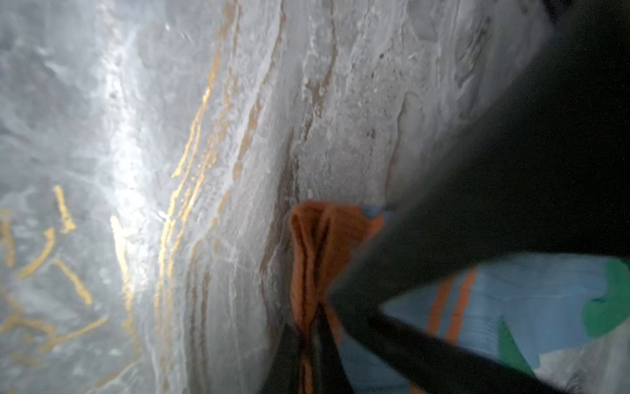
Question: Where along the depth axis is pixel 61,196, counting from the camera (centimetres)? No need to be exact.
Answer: The camera is separated from pixel 61,196 by 7 centimetres.

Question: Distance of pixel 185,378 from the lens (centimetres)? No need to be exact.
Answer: The distance between the lens and pixel 185,378 is 9 centimetres.

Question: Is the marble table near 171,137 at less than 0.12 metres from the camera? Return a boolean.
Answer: true

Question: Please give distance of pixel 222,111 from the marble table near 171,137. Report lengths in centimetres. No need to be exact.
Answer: The 3D distance between pixel 222,111 and the marble table near 171,137 comes to 2 centimetres.

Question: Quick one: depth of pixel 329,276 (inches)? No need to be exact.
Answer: The depth of pixel 329,276 is 4 inches.

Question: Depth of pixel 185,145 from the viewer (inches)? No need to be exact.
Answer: In camera coordinates, pixel 185,145 has a depth of 3 inches.

